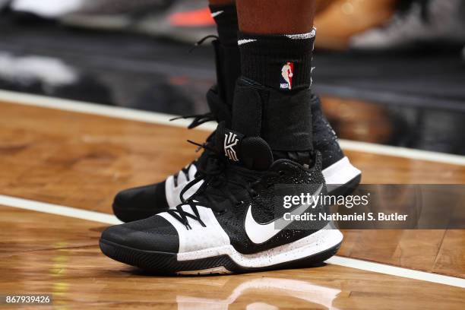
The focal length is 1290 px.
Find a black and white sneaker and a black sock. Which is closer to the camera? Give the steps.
Black and white sneaker: at (177, 181), depth ≈ 182.6 cm
Black sock: at (277, 59), depth ≈ 161.5 cm
Depths: 161.5 < 182.6
Answer: black sock
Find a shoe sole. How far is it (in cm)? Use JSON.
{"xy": [229, 256], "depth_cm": 163.7}
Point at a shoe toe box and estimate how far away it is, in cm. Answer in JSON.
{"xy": [144, 235], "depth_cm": 162.0}
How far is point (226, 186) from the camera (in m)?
1.672
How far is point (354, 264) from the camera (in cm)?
171.0
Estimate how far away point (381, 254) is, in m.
1.748
